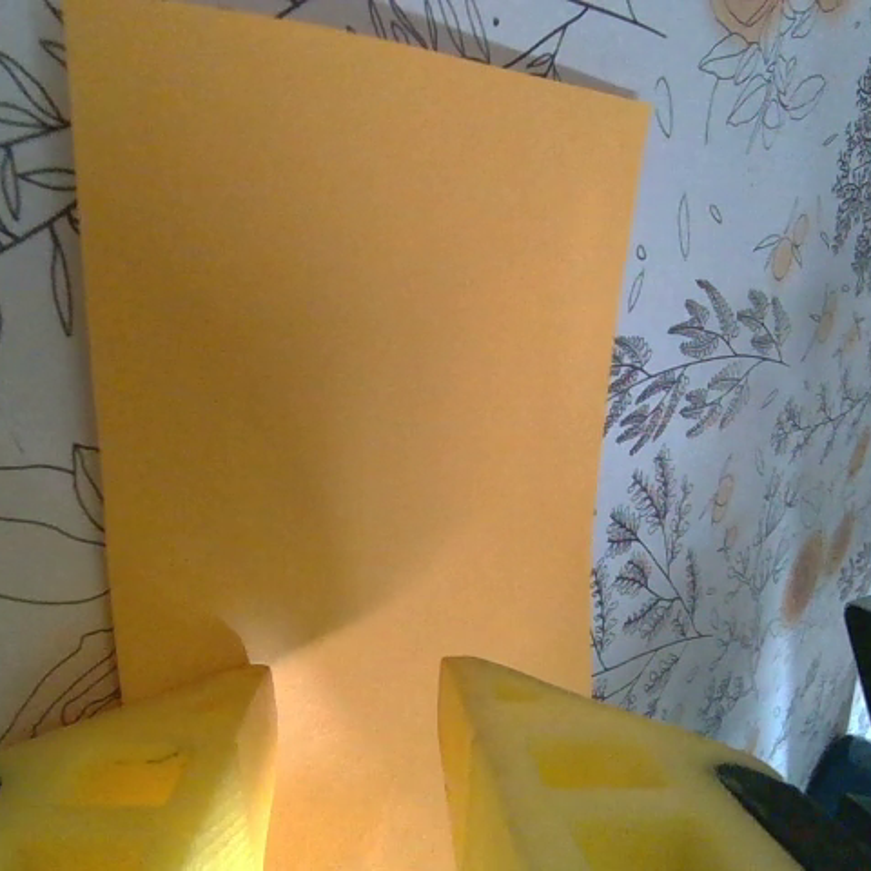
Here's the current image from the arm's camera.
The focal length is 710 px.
In the camera on the hand, the paper near (354, 345) is how much up or down from the gripper center line? Reply in plain English.
Should be 43mm up.
How far to go forward till I'm level with the paper near (354, 345)? Reply in plain English.
I'd say 16mm.
